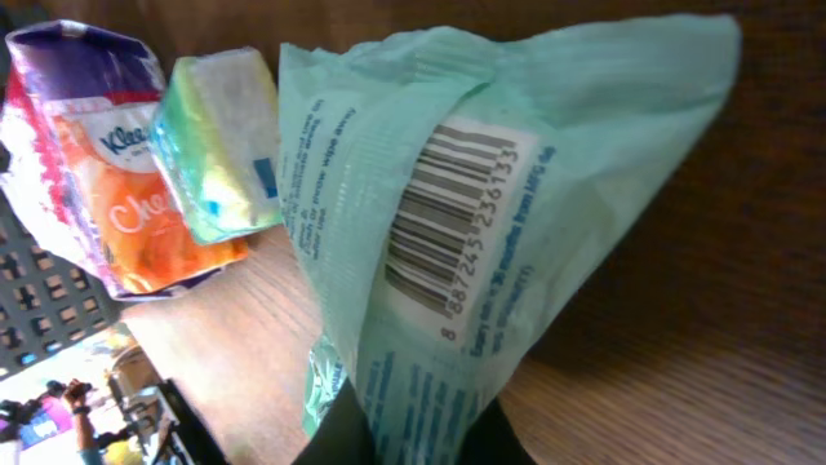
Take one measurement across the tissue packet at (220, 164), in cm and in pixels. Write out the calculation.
Physical size ~ 5.4 cm
Endpoints: (204, 57), (232, 237)
Apparent size = sqrt((232 - 204)**2 + (237 - 57)**2) = 182 px
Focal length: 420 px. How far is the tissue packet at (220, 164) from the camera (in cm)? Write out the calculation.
Depth = focal length * physical size / apparent size = 420 * 5.4 / 182 = 12.5 cm
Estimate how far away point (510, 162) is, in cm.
5.8
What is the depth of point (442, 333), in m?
0.06
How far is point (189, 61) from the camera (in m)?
0.12
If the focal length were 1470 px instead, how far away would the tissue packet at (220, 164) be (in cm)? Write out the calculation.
Depth = focal length * physical size / apparent size = 1470 * 5.4 / 182 = 43.6 cm
